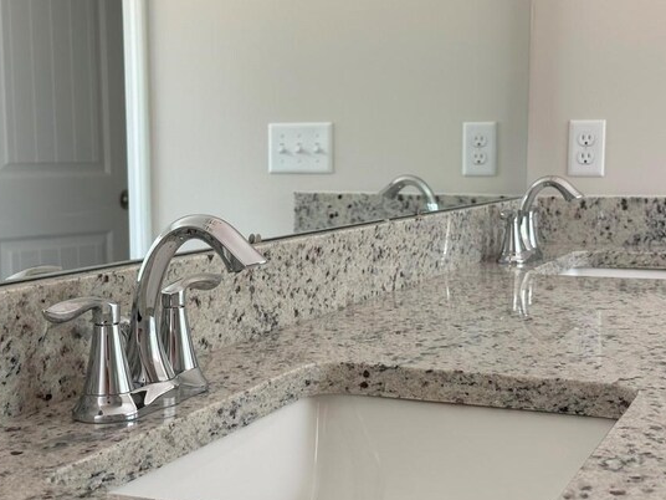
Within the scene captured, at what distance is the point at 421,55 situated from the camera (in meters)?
1.76

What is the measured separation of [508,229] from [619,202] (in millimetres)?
432

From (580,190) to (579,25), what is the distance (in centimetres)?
37

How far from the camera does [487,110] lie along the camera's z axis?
6.70ft

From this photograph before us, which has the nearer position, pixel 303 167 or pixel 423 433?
pixel 423 433

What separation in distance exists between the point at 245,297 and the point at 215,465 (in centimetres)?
31

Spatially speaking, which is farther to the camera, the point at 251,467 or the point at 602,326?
the point at 602,326

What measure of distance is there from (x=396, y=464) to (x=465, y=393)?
0.11 metres

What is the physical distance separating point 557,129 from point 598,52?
0.62ft

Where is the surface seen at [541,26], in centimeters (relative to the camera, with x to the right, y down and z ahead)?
(47, -50, 231)

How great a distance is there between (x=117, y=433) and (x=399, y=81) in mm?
1043

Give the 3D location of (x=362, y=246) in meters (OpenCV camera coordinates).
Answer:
(0.04, 0.00, 1.47)

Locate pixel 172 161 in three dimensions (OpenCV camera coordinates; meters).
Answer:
(-0.16, -0.09, 1.04)

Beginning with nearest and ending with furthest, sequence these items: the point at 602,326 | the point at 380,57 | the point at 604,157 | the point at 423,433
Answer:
the point at 423,433
the point at 602,326
the point at 380,57
the point at 604,157

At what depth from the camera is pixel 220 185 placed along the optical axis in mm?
1161

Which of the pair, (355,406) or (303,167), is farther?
(303,167)

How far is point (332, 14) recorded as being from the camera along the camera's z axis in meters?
1.52

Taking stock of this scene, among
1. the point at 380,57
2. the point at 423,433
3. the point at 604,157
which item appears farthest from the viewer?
the point at 604,157

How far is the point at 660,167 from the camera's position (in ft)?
7.35

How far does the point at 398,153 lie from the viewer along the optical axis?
5.50 feet

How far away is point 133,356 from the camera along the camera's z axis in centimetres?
86

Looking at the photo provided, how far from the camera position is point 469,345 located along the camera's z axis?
1.13 metres

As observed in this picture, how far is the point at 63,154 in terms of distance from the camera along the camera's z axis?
0.82 metres
